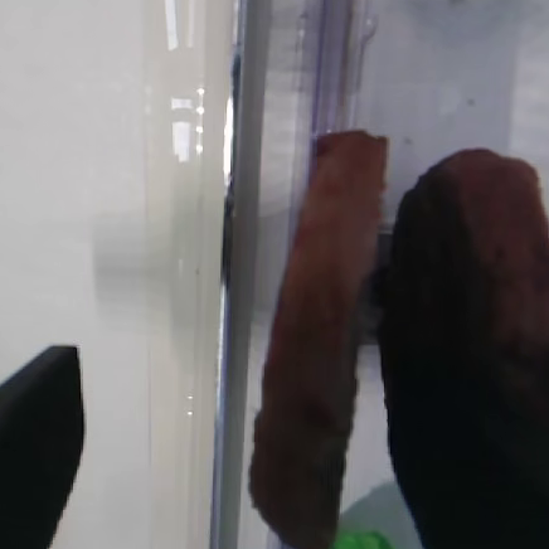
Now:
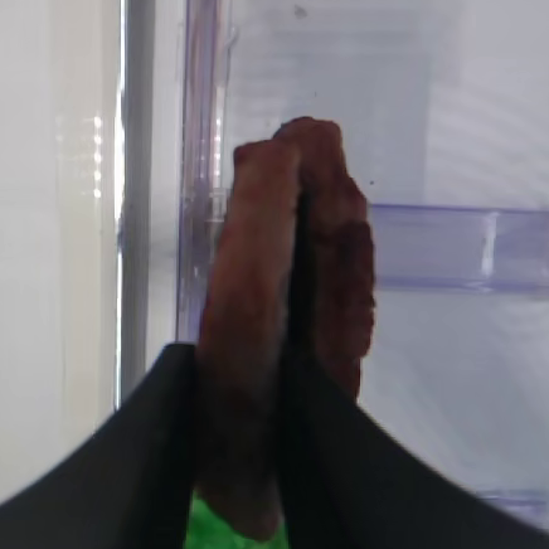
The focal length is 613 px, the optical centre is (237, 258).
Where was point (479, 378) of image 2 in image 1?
out of view
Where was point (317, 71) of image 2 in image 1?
[476, 69]
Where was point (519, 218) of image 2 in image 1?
out of view
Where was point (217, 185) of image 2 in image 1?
hidden
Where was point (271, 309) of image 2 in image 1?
moved
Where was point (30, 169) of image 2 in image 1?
[119, 195]
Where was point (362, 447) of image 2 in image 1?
on the gripper
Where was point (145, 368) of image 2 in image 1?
[247, 423]
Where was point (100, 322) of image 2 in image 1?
[197, 372]
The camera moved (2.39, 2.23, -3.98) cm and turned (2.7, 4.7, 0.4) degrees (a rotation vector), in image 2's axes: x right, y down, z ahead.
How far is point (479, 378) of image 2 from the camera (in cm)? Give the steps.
Match in image 1: out of view, so can't triangulate
Depth ≈ 25.9 cm
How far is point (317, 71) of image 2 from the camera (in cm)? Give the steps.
Match in image 1: (476, 69)
Lens distortion: small
With the camera's turn undone = (476, 69) rotated by (-2.7, -4.7, -0.4) degrees = (416, 104)
Shift in x = 416 - 317 = 99 px
Pixels from centre = 416 - 237 = 179 px
Depth = (focal length · move right - pixels from centre · move ahead) / shift = (613 · 2.39 - 179 · (-3.98)) / 99 = (1465.07 - (-712.42)) / 99 = 2177.49 / 99 = 22.0 cm
